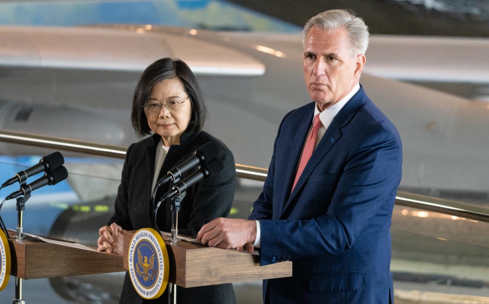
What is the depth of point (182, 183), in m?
6.895
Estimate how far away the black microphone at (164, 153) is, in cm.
689.5
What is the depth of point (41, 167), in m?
7.218
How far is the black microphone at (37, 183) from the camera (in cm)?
721.2
